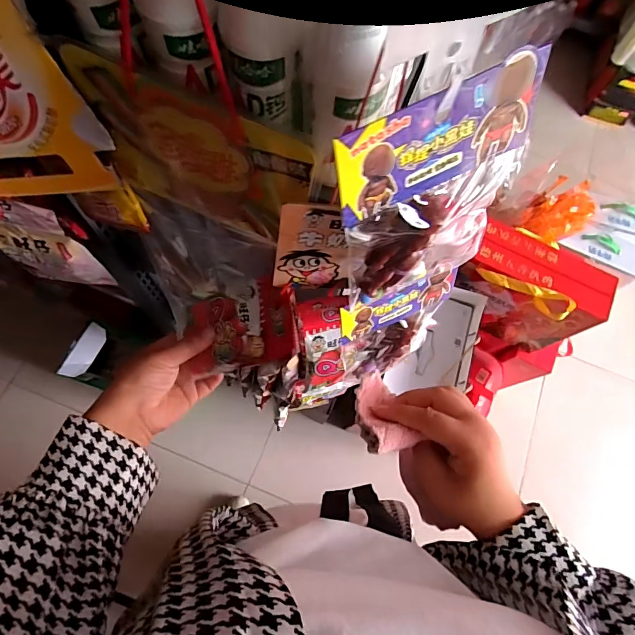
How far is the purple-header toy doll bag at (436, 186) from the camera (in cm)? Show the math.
Edge pixels: (549, 45), (358, 300)
Actual span ≈ 20.0 cm
Apparent span = √((549 - 358)² + (300 - 45)²) = 319 px
Focal length ≈ 430 px
Depth = focal length · actual span / apparent span = 430 · 20.0 / 319 = 27.0 cm
